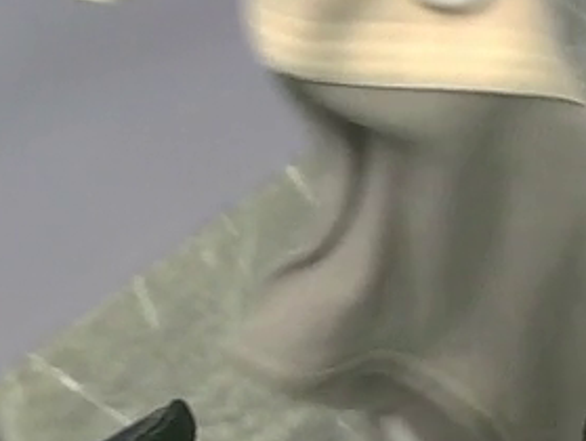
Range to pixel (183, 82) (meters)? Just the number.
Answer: 0.606
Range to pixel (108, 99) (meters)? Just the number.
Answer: 0.575
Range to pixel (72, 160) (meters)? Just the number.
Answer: 0.575
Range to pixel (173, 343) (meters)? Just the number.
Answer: 0.580
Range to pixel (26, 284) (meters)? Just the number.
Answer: 0.588
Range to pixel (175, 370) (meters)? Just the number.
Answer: 0.563
